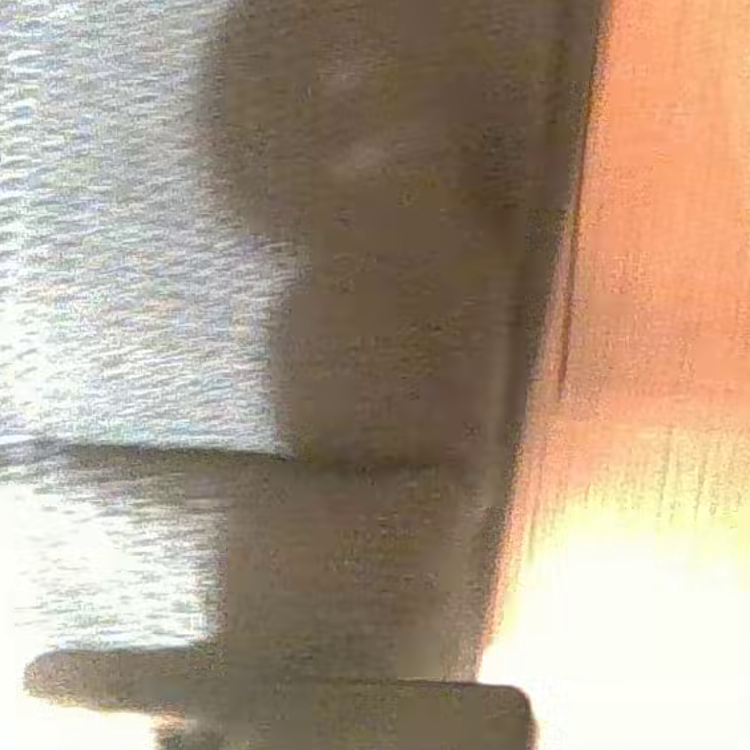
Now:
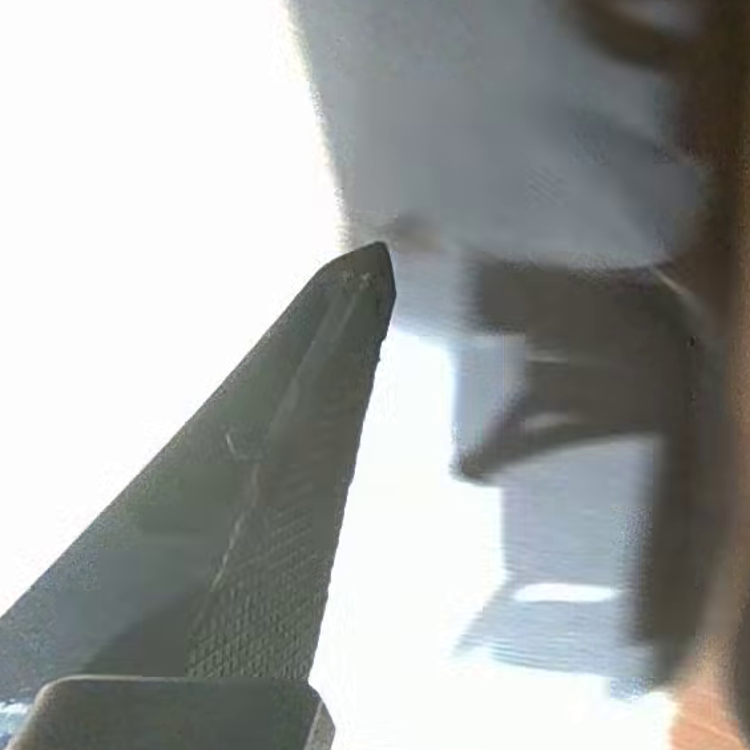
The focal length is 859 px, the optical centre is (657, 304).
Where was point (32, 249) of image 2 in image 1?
out of view
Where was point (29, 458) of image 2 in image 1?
out of view
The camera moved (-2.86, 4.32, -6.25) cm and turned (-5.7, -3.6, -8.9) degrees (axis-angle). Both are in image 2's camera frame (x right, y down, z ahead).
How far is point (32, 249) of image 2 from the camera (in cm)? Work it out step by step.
In image 1: out of view, so can't triangulate
Depth by eye ≈ 20.3 cm
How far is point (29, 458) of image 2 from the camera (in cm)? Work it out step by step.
In image 1: out of view, so can't triangulate
Depth by eye ≈ 21.9 cm
